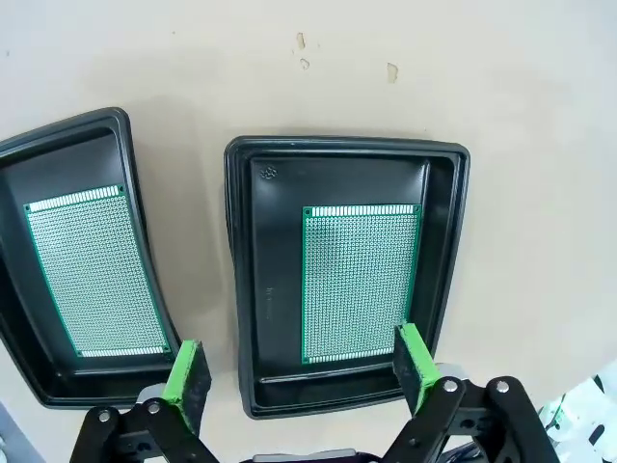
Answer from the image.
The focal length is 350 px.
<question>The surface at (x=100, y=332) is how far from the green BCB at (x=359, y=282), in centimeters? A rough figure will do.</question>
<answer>Approx. 18 centimeters.</answer>
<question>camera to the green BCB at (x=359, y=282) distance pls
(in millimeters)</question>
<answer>Approx. 233 millimeters.</answer>
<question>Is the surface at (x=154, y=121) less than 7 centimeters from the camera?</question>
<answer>No.</answer>
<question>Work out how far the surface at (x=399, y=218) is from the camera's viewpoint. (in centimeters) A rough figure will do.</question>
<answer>Approx. 22 centimeters.</answer>
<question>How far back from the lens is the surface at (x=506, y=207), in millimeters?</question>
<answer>Approx. 240 millimeters.</answer>
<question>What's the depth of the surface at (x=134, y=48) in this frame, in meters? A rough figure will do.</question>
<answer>Approx. 0.16 meters.</answer>
